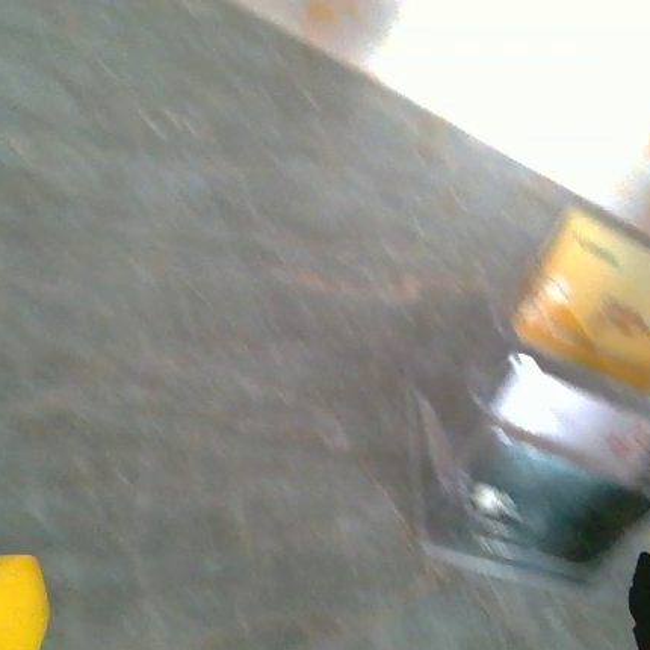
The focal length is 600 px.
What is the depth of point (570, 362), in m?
0.27
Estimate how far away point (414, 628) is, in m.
0.23
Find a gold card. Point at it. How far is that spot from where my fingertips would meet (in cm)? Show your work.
Where the fingertips would meet: pixel (334, 584), depth: about 9.4 cm
Gold card: pixel (608, 306), depth: about 26.6 cm
Ahead = object depth - fingertip depth = 26.6 - 9.4 = 17.2 cm
Right of the fingertips: about 12.5 cm
Down from the fingertips: about -6.1 cm
Total distance = sqrt(ahead^2 + right^2 + down^2) = sqrt(17.2^2 + 12.5^2 + (-6.1)^2) = 22.1 cm
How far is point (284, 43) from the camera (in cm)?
50.0
